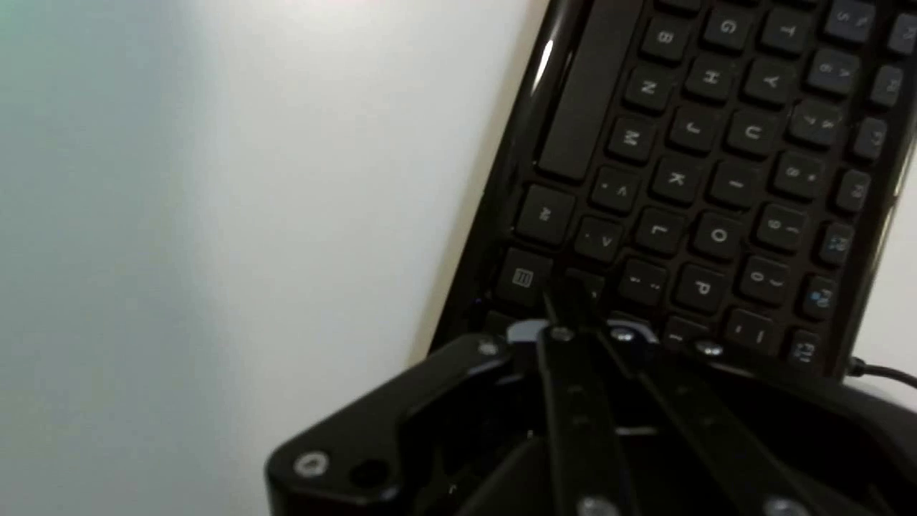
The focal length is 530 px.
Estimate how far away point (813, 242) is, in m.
0.18
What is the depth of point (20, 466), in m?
0.20
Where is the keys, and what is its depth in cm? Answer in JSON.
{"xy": [678, 179], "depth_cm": 18.2}
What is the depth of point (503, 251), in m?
0.19
